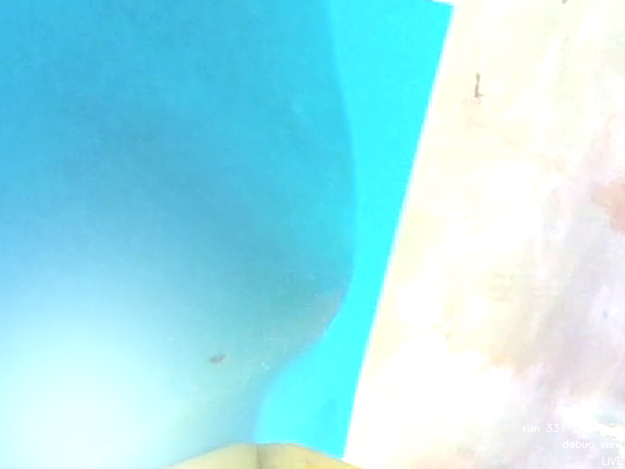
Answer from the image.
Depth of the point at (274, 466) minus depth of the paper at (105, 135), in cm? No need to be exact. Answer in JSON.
{"estimate_cm": 2}

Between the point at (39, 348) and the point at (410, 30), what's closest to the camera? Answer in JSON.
{"estimate": "point at (39, 348)"}

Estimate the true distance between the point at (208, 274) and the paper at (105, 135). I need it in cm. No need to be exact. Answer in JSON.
{"estimate_cm": 2}

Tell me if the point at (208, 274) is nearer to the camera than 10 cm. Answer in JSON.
{"estimate": true}

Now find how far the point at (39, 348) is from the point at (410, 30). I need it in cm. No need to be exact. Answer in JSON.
{"estimate_cm": 6}

